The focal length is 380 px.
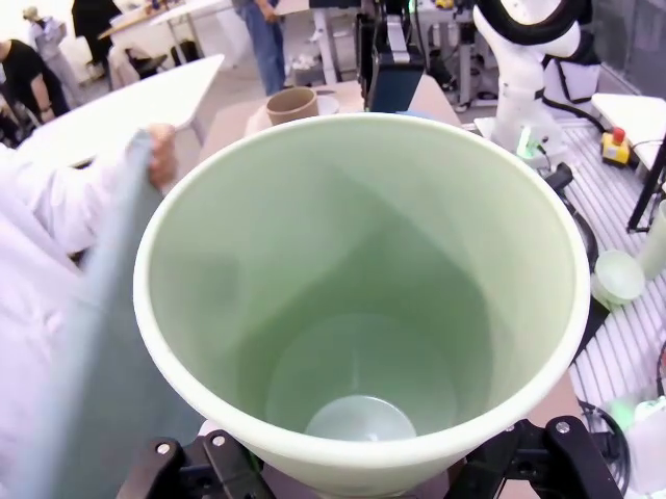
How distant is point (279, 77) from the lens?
7.989ft

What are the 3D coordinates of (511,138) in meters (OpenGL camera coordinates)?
(0.448, 0.292, -0.847)

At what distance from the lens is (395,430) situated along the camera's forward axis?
0.544 feet

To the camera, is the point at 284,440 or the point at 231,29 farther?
the point at 231,29

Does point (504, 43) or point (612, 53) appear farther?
point (612, 53)

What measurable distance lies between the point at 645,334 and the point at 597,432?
24.4cm

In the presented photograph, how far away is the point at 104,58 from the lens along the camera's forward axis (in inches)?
130.39

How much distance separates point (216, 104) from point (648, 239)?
3.091 m

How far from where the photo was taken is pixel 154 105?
1.147 metres

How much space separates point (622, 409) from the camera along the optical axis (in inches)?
17.93

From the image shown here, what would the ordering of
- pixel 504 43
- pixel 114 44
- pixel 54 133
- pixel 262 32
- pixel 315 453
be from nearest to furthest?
pixel 315 453 < pixel 504 43 < pixel 54 133 < pixel 262 32 < pixel 114 44

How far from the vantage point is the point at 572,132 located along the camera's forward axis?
919mm

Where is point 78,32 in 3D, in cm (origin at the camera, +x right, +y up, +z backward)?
(-286.7, 250.9, -302.9)

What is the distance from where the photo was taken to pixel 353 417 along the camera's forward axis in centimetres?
17.3

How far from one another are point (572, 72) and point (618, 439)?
2199 mm

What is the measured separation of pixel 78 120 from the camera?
129.0 centimetres

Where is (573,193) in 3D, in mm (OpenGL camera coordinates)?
(576, 146, -771)

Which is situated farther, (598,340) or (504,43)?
(504,43)

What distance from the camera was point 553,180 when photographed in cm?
74.6

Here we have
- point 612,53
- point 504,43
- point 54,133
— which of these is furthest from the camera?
point 612,53

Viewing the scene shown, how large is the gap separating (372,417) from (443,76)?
2553 mm

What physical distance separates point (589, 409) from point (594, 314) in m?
0.184

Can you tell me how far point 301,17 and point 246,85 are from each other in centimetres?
106.7
